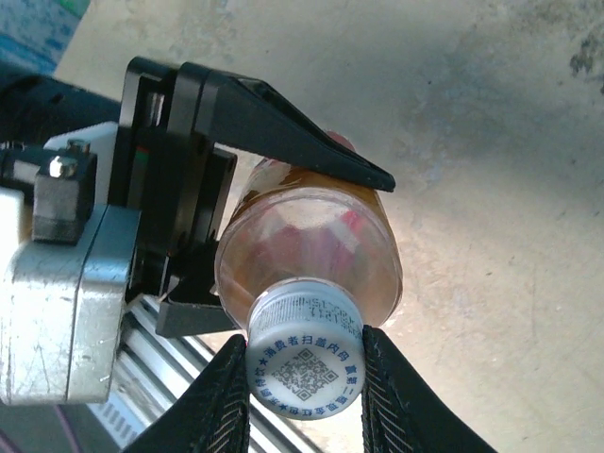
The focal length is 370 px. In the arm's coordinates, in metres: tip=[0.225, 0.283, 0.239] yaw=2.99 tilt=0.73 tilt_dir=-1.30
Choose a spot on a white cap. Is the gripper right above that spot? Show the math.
White cap: at (294, 343)
Going straight down, the gripper lands at: (405, 306)
Gap right in the image ≈ 0.001 m
Gap up in the image ≈ 0.003 m
Image right, in the arm's axes = (cos(yaw), sin(yaw)) = (cos(2.99), sin(2.99)) = (-0.989, 0.151)
Image up, in the arm's axes = (-sin(yaw), cos(yaw)) = (-0.151, -0.989)
Move = gap right × image right + gap up × image up = 0.001 × (-0.989, 0.151) + 0.003 × (-0.151, -0.989) = (-0.001, -0.003) m
Goal = tip + move = (0.225, 0.283) + (-0.001, -0.003) = (0.224, 0.280) m
Distance to move = √((-0.001)² + (-0.003)²) = 0.003 m
Lined up (within 0.02 m)? 0.003 < 0.02, so yes
